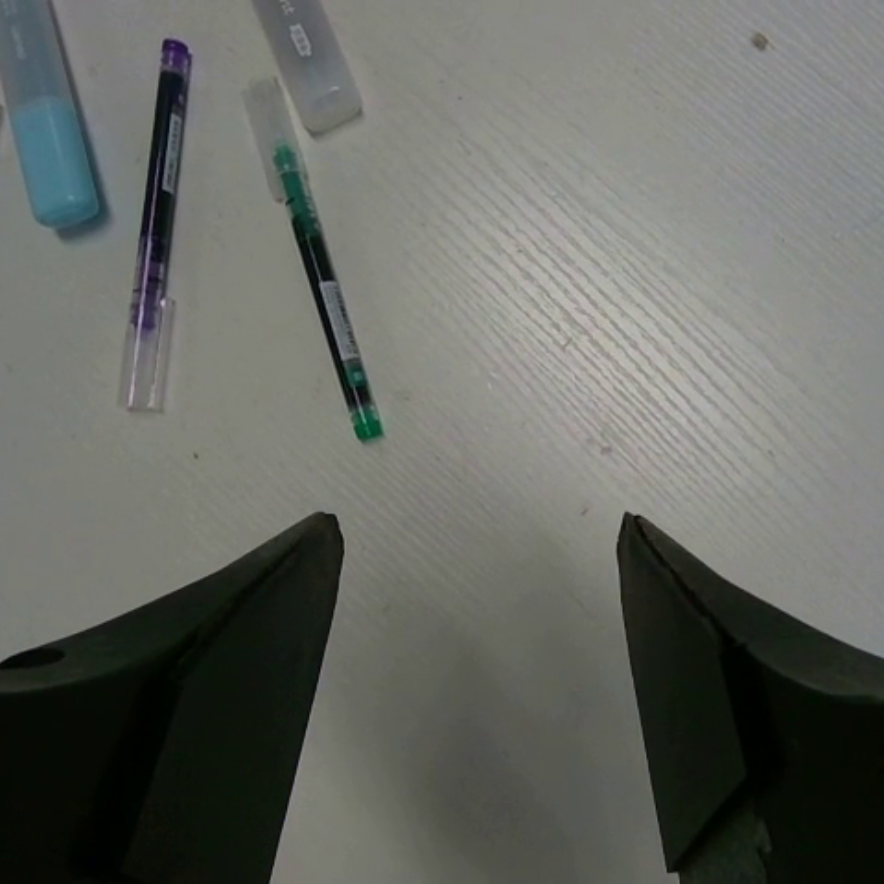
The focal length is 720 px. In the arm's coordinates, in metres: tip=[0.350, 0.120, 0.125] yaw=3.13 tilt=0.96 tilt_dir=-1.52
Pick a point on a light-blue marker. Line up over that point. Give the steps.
Light-blue marker: pixel (43, 115)
Spot straight below the gripper: (519, 521)
Gap right in the image ≈ -0.178 m
Gap up in the image ≈ 0.151 m
Image right, in the arm's axes = (cos(yaw), sin(yaw)) = (cos(3.13), sin(3.13)) = (-1.000, 0.012)
Image up, in the arm's axes = (-sin(yaw), cos(yaw)) = (-0.012, -1.000)
Move = gap right × image right + gap up × image up = -0.178 × (-1.000, 0.012) + 0.151 × (-0.012, -1.000) = (0.176, -0.153) m
New position = tip + move = (0.350, 0.120) + (0.176, -0.153) = (0.526, -0.033) m
Length of the move = √(0.176² + (-0.153)²) = 0.233 m
Lined up before the move (within 0.02 m)? 0.233 ≥ 0.02, so no
